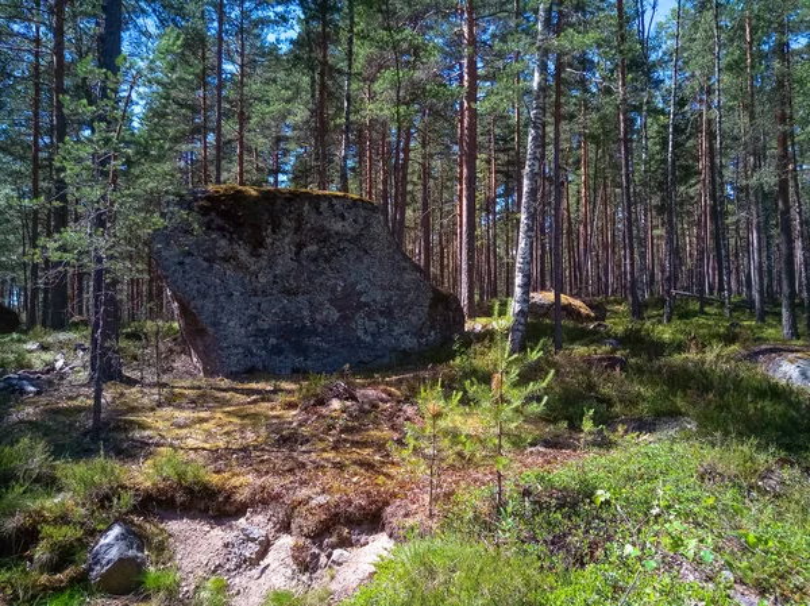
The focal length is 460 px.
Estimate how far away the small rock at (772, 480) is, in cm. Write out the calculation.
Endpoints: (757, 482), (784, 482)
Actual size ≈ 25.7 cm
Size in the image = 784 - 757 = 27 px
Distance from the camera = focal length × actual size / size in the image = 460 × 25.7 / 27 = 437.9 cm
